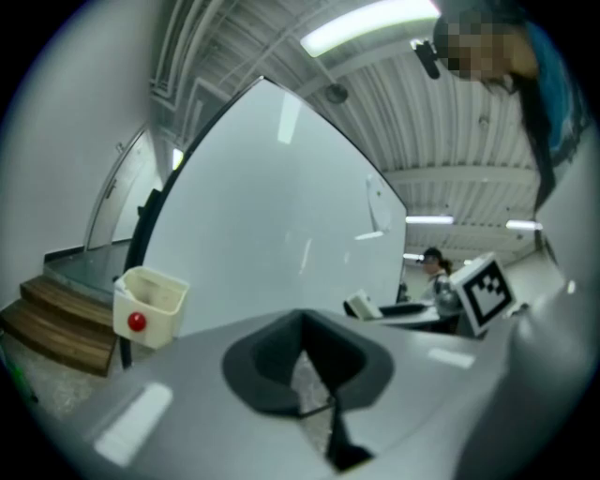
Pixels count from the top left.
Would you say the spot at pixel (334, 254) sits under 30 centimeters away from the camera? no
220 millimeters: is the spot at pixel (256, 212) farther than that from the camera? yes
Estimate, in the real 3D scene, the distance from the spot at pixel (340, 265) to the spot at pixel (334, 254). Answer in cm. 5.5 centimeters
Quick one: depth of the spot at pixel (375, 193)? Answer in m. 0.666 meters
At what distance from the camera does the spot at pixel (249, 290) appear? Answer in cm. 32.9 centimeters
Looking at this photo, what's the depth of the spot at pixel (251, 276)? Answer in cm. 33.4 centimeters
